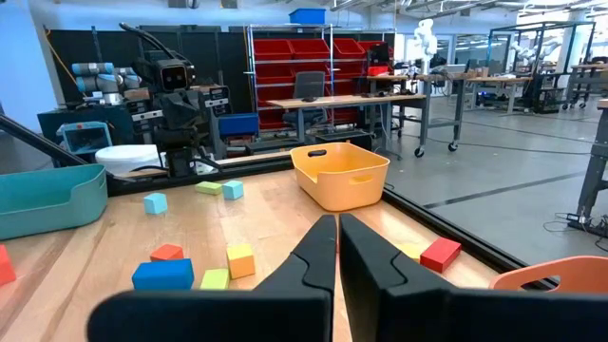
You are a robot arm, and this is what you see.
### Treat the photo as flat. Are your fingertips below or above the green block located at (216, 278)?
Above

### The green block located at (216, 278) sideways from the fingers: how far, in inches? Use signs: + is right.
-5

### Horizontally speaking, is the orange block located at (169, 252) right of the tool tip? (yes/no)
No

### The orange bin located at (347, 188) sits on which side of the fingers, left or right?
right

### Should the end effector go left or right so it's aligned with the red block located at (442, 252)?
right

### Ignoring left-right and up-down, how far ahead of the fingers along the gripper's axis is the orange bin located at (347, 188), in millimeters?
390

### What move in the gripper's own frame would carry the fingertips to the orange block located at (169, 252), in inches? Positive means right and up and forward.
-7, -7, 10

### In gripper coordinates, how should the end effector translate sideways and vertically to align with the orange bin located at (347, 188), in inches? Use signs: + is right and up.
2, -6

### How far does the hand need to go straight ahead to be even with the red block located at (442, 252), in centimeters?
24

